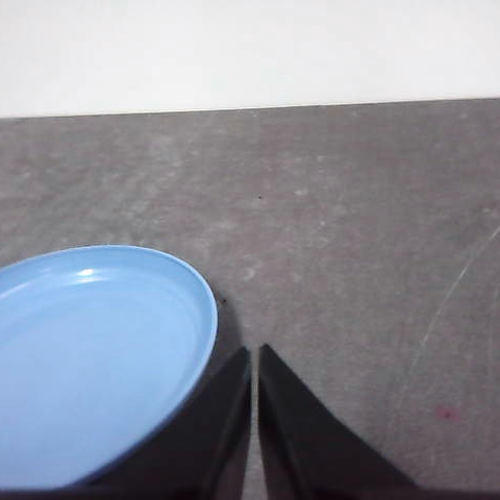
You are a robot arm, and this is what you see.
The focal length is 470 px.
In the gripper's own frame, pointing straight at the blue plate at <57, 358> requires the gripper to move down.
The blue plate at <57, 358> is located 217 millimetres from the end effector's fingertips.
